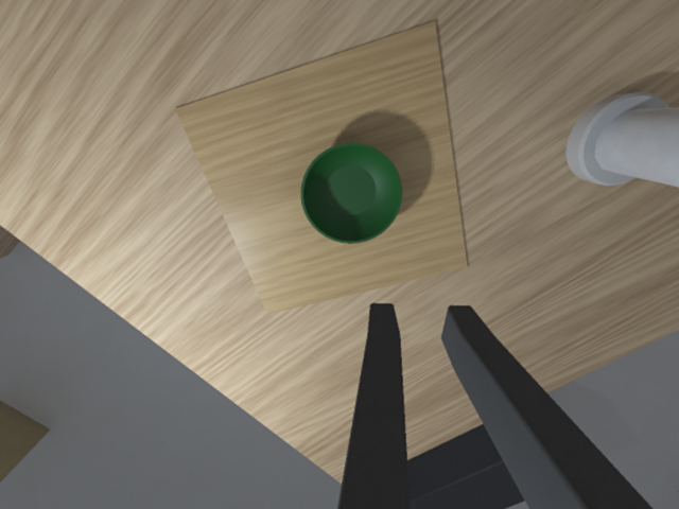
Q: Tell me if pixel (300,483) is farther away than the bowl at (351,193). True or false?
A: true
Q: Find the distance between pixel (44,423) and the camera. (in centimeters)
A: 187.0cm
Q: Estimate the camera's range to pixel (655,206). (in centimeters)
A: 36.2cm
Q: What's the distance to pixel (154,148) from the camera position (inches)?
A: 13.6in
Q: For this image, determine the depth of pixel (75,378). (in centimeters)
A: 171.5cm
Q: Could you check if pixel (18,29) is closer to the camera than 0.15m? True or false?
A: false
